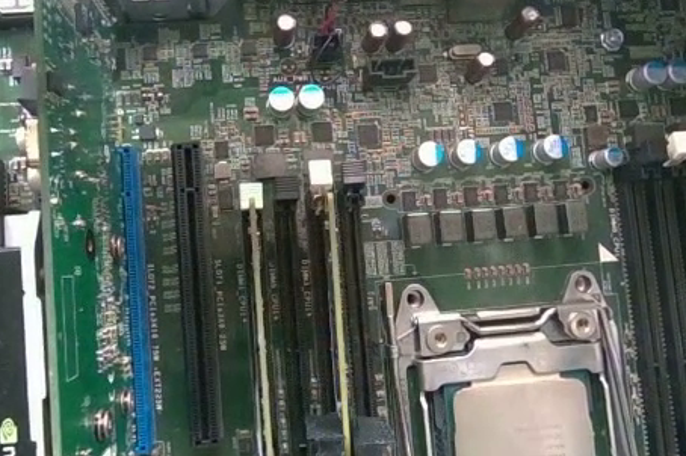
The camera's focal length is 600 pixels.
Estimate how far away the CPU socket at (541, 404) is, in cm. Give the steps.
Real span ≈ 7.6 cm
Edge pixels: (400, 416), (630, 397)
Apparent span = √((630 - 400)² + (416 - 397)²) = 231 px
Distance = focal length · real span / apparent span = 600 · 7.6 / 231 = 19.7 cm
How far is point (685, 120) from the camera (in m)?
0.20
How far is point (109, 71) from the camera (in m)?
0.17
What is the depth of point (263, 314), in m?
0.18
